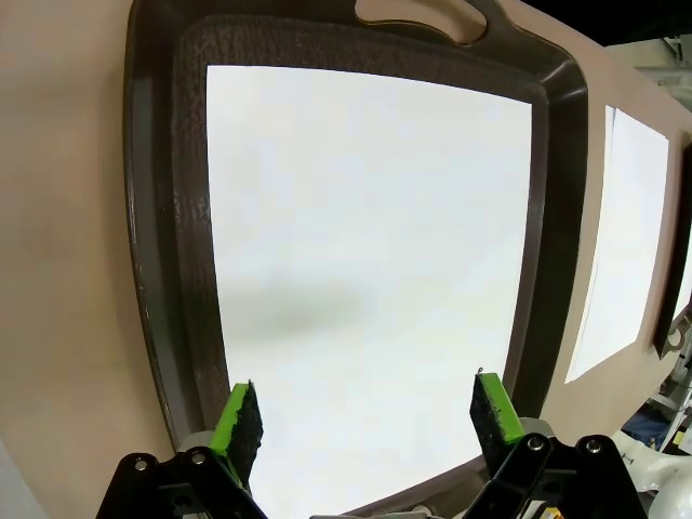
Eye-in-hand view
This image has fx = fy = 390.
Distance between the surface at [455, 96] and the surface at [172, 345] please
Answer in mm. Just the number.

205

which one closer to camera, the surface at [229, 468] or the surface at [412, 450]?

surface at [229, 468]

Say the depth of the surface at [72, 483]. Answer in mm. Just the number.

165

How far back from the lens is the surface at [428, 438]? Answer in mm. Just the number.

276

